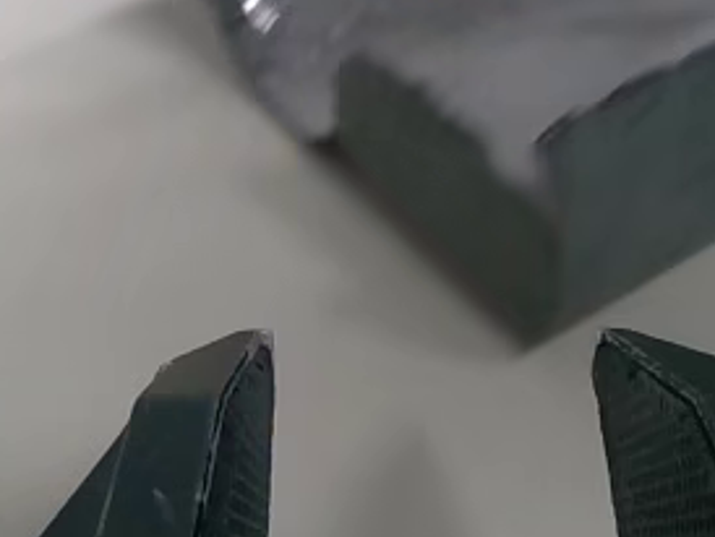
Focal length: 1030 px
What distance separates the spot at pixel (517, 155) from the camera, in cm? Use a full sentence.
Seen from the camera, the spot at pixel (517, 155) lies at a depth of 14.0 centimetres.

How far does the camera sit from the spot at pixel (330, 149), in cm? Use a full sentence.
Relative to the camera, the spot at pixel (330, 149) sits at a depth of 18.2 centimetres.

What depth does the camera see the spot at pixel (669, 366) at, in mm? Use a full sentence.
The spot at pixel (669, 366) is at a depth of 89 millimetres.

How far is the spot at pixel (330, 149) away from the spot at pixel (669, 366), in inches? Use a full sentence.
The 3D distance between the spot at pixel (330, 149) and the spot at pixel (669, 366) comes to 4.0 inches.

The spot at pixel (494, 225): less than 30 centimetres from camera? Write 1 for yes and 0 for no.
1

